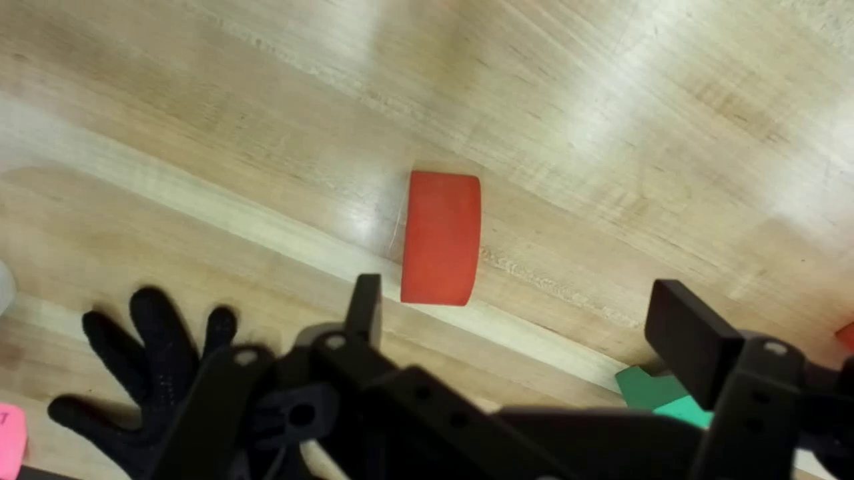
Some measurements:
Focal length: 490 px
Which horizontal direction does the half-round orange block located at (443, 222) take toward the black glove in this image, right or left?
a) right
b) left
b
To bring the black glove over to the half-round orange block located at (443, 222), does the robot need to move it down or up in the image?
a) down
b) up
b
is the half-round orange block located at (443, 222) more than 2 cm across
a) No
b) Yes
b
